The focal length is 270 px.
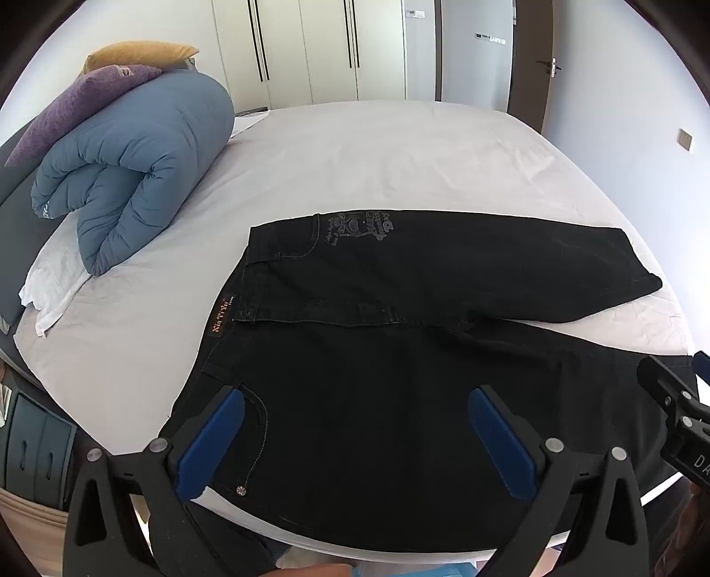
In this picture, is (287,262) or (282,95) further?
(282,95)

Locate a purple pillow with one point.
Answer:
(80, 102)

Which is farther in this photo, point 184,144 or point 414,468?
point 184,144

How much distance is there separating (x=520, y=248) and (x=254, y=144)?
30.37 inches

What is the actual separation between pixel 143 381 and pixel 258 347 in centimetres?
16.4

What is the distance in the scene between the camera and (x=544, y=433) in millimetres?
170

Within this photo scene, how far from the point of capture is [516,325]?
23.9 cm

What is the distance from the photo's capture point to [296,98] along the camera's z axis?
1.917 m

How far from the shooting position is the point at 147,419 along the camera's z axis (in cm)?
21.2

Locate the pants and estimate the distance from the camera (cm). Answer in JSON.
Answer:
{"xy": [399, 355], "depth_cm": 23.1}

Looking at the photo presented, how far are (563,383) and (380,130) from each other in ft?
2.464

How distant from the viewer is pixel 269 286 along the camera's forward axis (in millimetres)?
291

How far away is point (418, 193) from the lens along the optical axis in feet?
1.374

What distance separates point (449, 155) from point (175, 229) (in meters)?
0.599

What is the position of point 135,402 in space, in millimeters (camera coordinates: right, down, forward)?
(-249, 111, 223)

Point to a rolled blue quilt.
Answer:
(132, 177)

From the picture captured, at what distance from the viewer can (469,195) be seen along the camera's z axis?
413 millimetres

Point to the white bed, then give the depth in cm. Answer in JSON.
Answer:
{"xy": [377, 155], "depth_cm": 53.4}

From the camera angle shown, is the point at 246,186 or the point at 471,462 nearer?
the point at 471,462

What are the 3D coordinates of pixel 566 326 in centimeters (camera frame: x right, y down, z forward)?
(23.6, 2.3, 23.4)

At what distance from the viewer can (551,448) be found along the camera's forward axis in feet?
0.193
